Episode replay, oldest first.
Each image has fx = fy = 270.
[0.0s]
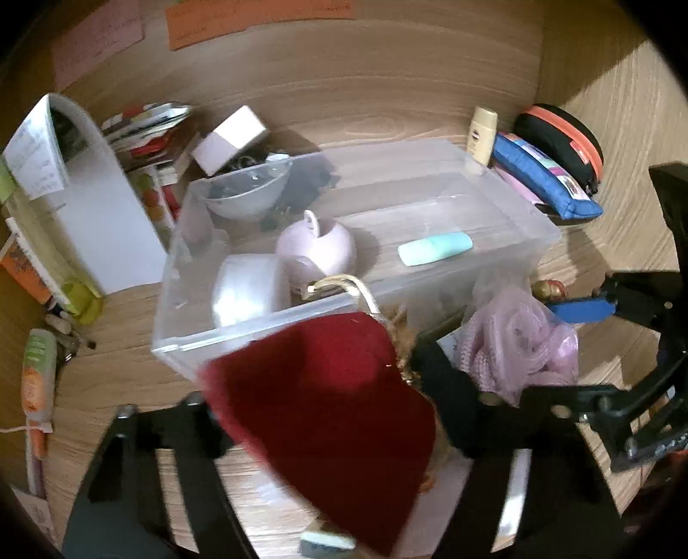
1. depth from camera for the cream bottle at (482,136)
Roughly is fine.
Approximately 283 mm
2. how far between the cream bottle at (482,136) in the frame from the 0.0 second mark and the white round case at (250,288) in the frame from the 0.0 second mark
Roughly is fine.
Approximately 344 mm
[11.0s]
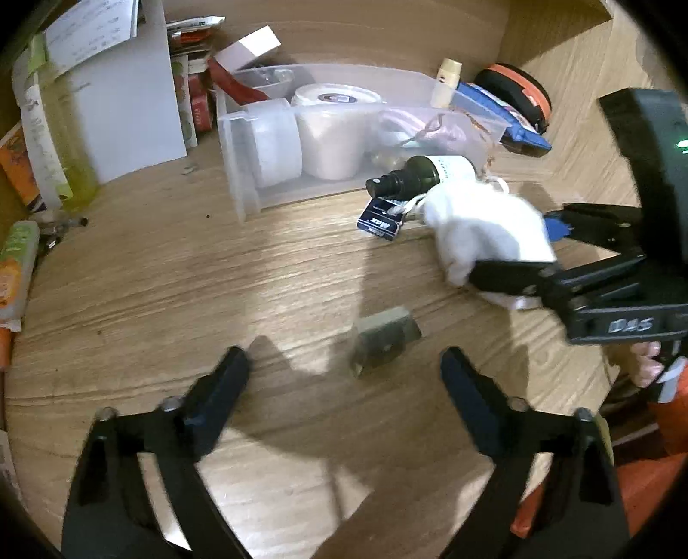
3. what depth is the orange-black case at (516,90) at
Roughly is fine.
Approximately 274 mm
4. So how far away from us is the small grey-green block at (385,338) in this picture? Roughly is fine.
Approximately 103 mm
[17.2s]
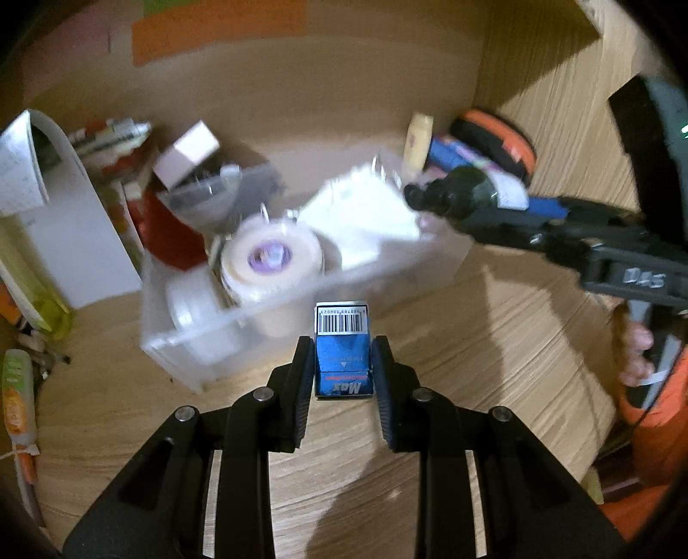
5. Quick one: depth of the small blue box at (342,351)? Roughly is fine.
Approximately 116 mm
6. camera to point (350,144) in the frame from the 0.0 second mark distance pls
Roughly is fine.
Approximately 307 mm
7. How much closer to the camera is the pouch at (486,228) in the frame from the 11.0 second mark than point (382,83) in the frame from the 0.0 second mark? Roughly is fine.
122 mm
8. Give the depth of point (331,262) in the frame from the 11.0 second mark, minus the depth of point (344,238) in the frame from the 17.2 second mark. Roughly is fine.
-39 mm
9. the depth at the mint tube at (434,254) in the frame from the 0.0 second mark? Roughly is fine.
Approximately 214 mm
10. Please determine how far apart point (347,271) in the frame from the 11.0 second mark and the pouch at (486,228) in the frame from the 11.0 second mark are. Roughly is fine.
Approximately 85 mm
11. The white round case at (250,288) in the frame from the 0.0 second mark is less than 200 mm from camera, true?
Yes
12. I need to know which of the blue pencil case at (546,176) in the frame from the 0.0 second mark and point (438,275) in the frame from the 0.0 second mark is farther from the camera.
The blue pencil case at (546,176) in the frame from the 0.0 second mark
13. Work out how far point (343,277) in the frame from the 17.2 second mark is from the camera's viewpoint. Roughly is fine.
Approximately 162 mm
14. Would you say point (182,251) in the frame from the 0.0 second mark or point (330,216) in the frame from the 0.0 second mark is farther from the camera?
Point (330,216) in the frame from the 0.0 second mark
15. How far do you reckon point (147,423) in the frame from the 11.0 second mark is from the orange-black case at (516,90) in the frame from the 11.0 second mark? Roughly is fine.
Approximately 531 mm
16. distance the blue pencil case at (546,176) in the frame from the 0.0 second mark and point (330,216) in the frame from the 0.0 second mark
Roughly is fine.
Approximately 268 mm
